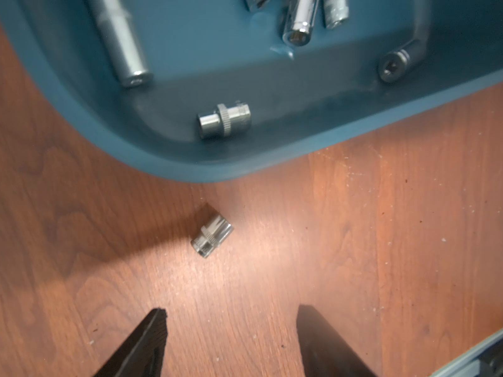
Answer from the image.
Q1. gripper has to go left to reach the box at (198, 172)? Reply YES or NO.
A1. YES

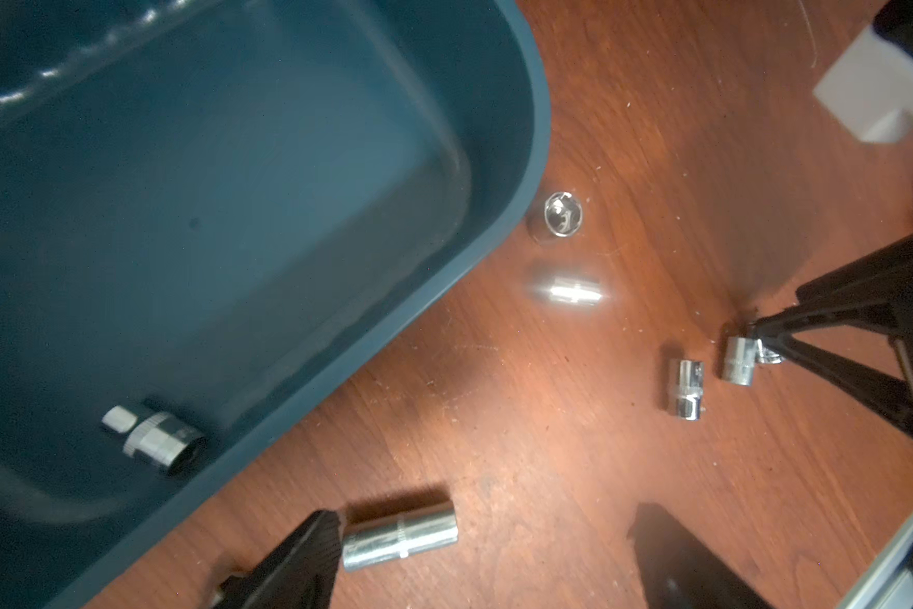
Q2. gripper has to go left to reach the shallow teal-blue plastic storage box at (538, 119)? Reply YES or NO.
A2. NO

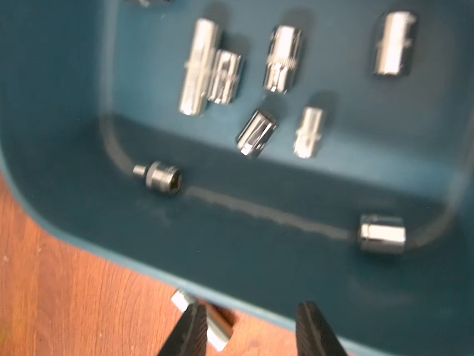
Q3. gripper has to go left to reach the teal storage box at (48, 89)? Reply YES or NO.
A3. YES

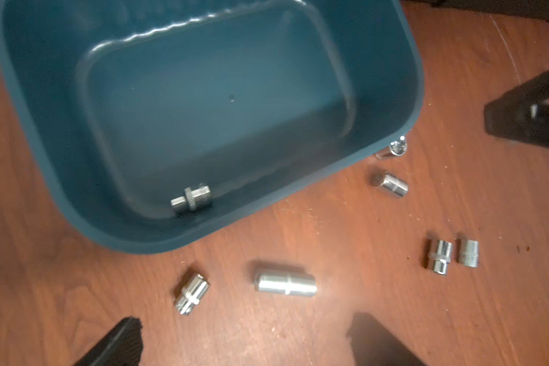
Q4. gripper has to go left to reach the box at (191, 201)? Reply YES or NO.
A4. YES

